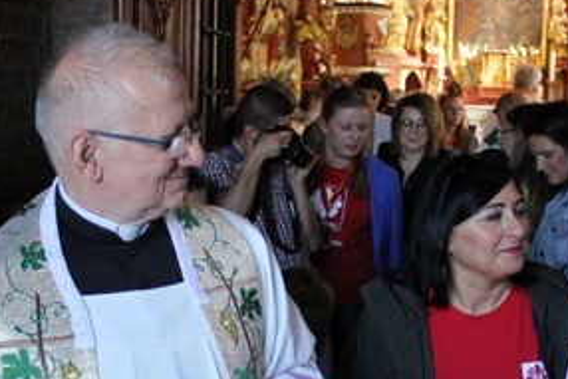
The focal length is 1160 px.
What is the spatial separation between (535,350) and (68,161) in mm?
1225

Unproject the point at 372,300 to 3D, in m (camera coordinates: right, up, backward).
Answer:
(0.21, -0.27, -2.77)

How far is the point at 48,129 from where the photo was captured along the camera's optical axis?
2.07 meters

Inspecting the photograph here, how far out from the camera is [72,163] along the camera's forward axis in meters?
2.04

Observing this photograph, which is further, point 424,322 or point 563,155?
point 563,155

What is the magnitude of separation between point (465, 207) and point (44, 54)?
3998 millimetres

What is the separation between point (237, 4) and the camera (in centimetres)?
1115

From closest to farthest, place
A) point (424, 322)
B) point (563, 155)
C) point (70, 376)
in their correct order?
point (70, 376), point (424, 322), point (563, 155)

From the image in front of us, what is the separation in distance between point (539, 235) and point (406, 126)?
1.83m

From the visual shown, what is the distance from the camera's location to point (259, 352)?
219 centimetres

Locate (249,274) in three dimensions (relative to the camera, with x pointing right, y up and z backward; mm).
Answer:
(-66, -163, -2208)

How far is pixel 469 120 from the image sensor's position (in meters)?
15.9

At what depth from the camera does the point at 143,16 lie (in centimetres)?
542

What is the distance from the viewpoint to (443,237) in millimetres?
2745

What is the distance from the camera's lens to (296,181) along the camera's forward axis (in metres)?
4.79

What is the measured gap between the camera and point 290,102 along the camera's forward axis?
5179mm

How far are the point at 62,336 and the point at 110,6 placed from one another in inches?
181

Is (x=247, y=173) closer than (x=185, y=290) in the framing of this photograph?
No

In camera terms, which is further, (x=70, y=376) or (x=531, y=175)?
(x=531, y=175)

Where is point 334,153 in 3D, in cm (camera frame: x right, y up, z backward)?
(22, 15, -515)

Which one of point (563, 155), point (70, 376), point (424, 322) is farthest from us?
point (563, 155)

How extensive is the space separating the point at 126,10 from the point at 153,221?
311 centimetres

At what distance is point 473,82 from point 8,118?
11992mm
